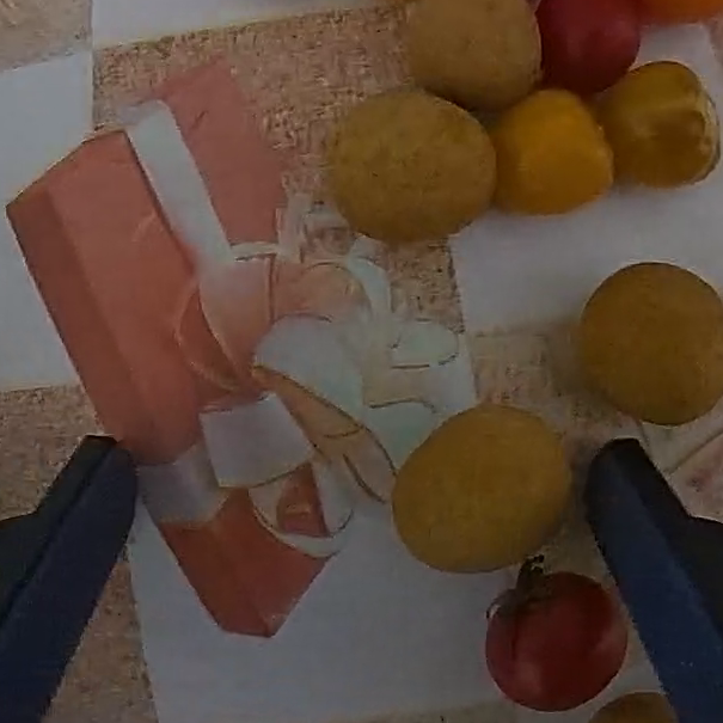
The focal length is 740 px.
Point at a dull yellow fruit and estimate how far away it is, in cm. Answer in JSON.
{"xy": [482, 494], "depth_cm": 10.0}
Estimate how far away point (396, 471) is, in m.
0.120
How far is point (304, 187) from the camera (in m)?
0.131
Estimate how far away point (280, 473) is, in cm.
12.0
